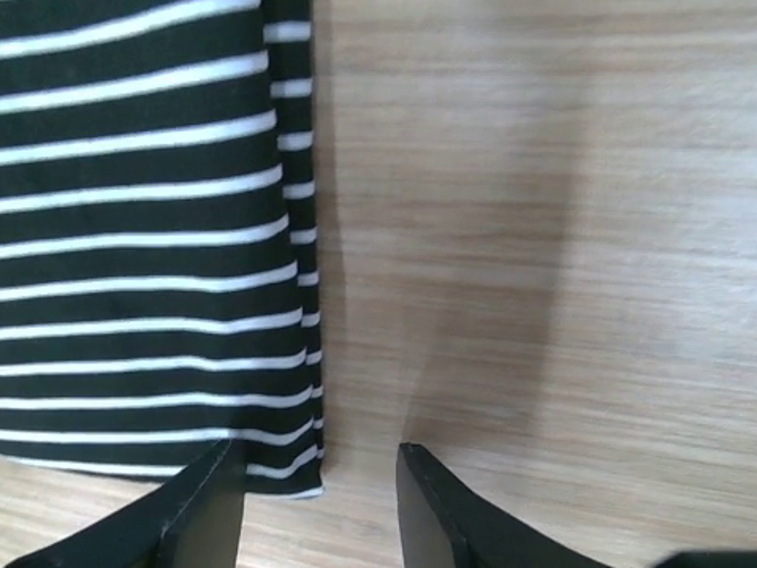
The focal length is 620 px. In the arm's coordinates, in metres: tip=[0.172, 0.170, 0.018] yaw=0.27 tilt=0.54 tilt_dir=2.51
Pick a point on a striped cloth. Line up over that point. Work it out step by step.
Striped cloth: at (70, 279)
Spot straight below the gripper: (321, 445)
Gap right in the image ≈ -0.057 m
Gap up in the image ≈ 0.040 m
Image right, in the arm's axes = (cos(yaw), sin(yaw)) = (cos(0.27), sin(0.27)) = (0.964, 0.267)
Image up, in the arm's axes = (-sin(yaw), cos(yaw)) = (-0.267, 0.964)
Move = gap right * image right + gap up * image up = -0.057 * (0.964, 0.267) + 0.040 * (-0.267, 0.964) = (-0.066, 0.023) m
Goal = tip + move = (0.172, 0.170) + (-0.066, 0.023) = (0.106, 0.193) m
Distance to move = sqrt((-0.066)^2 + 0.023^2) = 0.070 m
Already lined up (within 0.02 m)? 0.070 >= 0.02, so no
